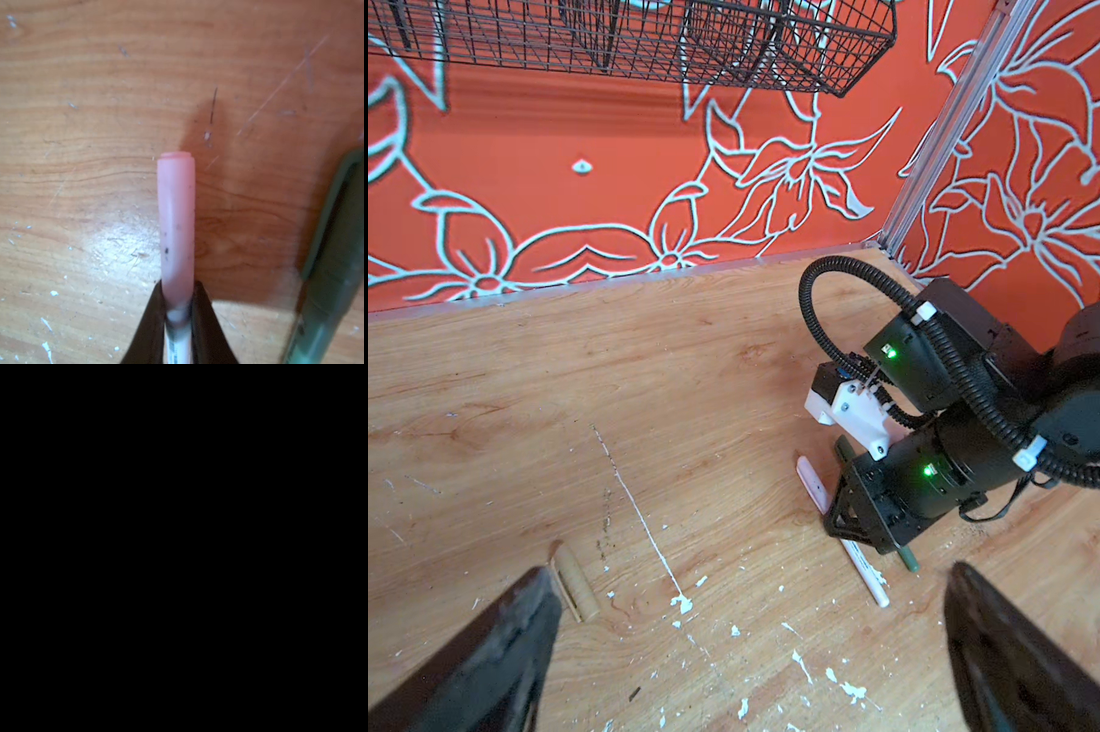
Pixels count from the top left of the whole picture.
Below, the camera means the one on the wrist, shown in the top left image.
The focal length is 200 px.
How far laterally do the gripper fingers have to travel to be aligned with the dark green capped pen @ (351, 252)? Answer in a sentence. To line the gripper up with the dark green capped pen @ (351, 252), it needs to move 0.058 m right.
